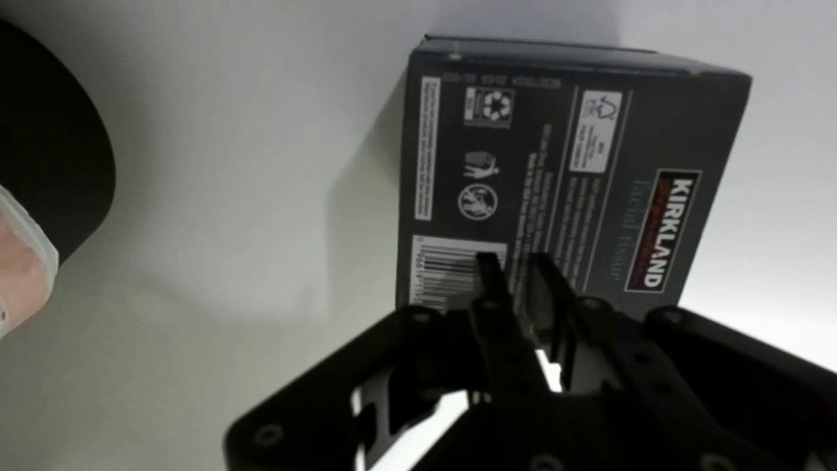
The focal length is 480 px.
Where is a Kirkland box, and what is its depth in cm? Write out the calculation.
Location: (567, 142)
Edge pixels: (401, 170), (717, 189)
Span in pixels = sqrt((717 - 401)**2 + (189 - 170)**2) = 317 px
True span ~ 11.0 cm
Distance from the camera = focal length * true span / span in pixels = 480 * 11.0 / 317 = 16.7 cm
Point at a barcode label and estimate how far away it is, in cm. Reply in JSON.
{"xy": [443, 267], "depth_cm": 18.9}
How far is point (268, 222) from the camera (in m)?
0.335
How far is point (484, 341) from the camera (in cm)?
10.6
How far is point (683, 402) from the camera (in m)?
0.085
